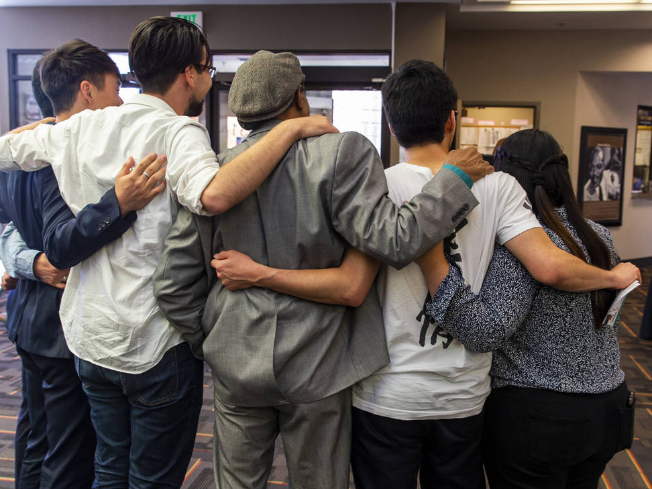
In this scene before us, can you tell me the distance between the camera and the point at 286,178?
121 centimetres

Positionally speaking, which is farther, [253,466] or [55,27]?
[55,27]

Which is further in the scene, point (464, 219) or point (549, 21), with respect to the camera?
point (549, 21)

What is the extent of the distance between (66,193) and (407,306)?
91cm

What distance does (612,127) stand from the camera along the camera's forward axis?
7844 millimetres

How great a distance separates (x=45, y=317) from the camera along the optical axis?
5.30 ft

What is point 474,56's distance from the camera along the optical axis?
23.5ft

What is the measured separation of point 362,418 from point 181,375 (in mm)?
470

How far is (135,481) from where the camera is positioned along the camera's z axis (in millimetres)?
1419

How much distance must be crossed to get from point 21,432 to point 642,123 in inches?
364

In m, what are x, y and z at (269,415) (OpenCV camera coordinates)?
(-0.13, 0.40, 1.28)

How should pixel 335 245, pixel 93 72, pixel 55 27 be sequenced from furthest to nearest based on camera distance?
pixel 55 27 > pixel 93 72 > pixel 335 245

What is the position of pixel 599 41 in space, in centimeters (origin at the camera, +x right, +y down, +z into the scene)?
(354, -263, 718)

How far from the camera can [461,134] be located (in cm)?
729

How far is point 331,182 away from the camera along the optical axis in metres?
1.17

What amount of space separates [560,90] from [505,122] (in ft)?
2.68

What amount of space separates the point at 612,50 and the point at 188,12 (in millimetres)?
5357

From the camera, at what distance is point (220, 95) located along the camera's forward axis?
20.7 feet

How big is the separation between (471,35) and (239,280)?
6.83 metres

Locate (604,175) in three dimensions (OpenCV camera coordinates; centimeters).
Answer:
(398, -99, 791)

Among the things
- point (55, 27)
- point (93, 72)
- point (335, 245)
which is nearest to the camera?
point (335, 245)

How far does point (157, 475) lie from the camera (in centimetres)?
141
